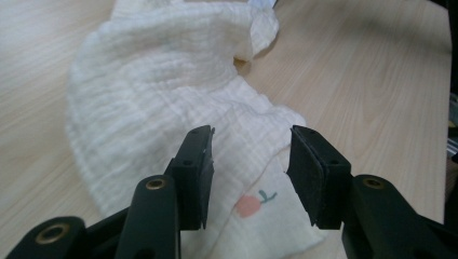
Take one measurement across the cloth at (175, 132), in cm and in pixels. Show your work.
Physical span ≈ 15.7 cm
Endpoints: (73, 151), (292, 112)
Apparent span = √((292 - 73)² + (151 - 112)²) = 222 px
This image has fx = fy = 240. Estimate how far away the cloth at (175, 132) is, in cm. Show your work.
Depth = focal length × physical span / apparent span = 240 × 15.7 / 222 = 17.0 cm
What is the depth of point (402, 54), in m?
0.283
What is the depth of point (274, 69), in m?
0.222
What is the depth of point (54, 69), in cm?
17.4
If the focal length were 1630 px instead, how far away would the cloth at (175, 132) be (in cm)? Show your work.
Depth = focal length × physical span / apparent span = 1630 × 15.7 / 222 = 115.3 cm
